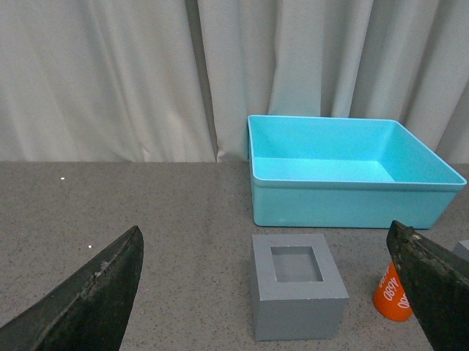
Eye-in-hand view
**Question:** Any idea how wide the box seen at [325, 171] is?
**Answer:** about 12.7 inches

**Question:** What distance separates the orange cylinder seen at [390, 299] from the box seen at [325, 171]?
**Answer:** about 12.9 inches

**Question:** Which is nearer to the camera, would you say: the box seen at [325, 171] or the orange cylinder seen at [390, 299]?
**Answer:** the orange cylinder

